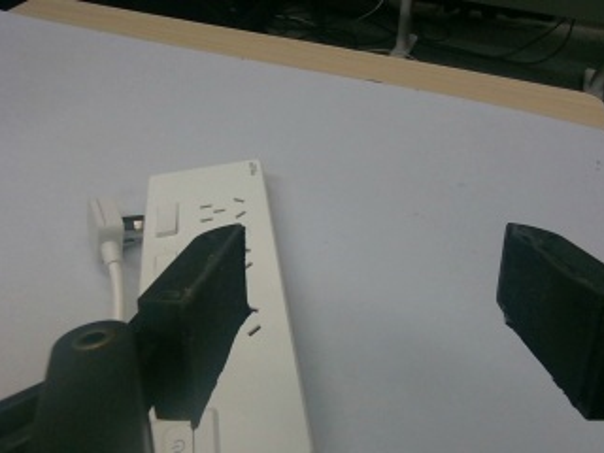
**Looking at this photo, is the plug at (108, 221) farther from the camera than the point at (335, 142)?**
no

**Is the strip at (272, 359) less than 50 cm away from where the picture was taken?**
yes

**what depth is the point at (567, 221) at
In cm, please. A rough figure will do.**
30 cm

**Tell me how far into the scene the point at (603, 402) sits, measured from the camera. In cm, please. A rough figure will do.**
6 cm

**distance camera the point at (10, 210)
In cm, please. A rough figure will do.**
34 cm

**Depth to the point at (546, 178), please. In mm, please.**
328 mm

